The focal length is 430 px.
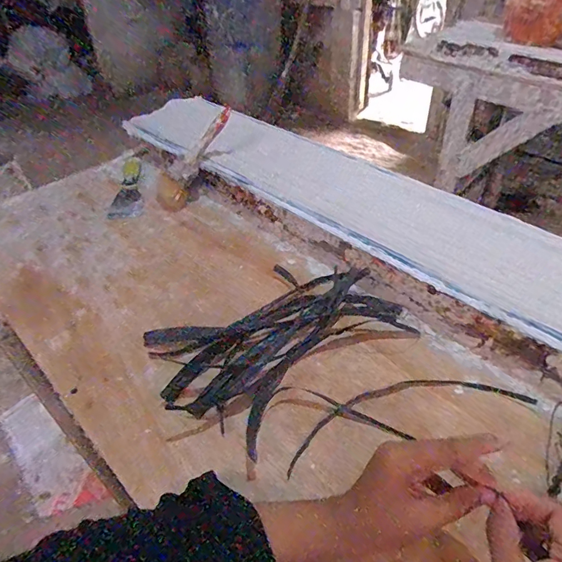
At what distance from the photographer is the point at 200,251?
0.669 metres

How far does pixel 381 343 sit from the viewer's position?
52.1 cm

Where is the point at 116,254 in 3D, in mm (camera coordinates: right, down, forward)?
(-253, -41, 654)

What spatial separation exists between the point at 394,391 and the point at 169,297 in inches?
12.52

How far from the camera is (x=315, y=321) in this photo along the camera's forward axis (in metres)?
0.542

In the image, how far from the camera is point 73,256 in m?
0.646

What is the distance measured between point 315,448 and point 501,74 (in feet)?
4.205

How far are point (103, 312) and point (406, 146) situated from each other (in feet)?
8.084

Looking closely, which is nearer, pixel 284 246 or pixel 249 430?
pixel 249 430

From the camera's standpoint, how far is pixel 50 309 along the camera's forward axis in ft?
1.928

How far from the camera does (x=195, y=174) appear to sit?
0.761 metres

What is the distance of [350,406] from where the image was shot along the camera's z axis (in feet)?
1.510

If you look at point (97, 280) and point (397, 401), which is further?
point (97, 280)

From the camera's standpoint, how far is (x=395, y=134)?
2.712 metres

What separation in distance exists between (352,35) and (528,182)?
4.413 feet

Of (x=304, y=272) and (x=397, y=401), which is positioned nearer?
(x=397, y=401)

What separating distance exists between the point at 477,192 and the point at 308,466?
2025mm

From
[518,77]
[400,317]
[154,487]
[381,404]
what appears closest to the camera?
[154,487]

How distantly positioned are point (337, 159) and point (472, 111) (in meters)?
0.803

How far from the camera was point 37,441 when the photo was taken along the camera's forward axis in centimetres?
131.4

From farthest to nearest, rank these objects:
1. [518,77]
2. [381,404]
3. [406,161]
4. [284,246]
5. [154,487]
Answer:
[406,161]
[518,77]
[284,246]
[381,404]
[154,487]

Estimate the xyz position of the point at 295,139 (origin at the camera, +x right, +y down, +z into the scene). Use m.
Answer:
(0.027, -0.261, 0.783)

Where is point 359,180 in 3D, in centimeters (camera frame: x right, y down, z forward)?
(14.4, -18.3, 77.8)
